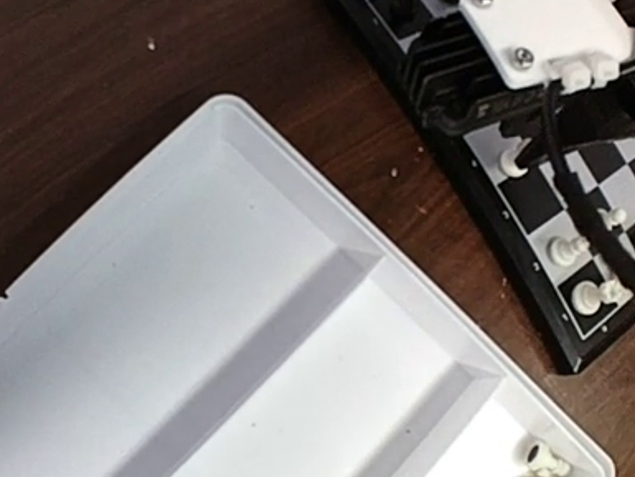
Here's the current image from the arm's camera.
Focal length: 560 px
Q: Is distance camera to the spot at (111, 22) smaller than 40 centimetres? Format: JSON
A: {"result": true}
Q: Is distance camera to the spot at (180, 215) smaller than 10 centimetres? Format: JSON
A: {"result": false}
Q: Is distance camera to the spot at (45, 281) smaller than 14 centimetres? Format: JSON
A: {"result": false}
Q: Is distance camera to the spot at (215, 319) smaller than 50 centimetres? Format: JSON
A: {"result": true}
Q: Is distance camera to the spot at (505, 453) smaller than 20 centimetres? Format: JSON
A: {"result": false}
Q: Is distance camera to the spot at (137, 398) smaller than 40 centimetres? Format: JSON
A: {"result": true}
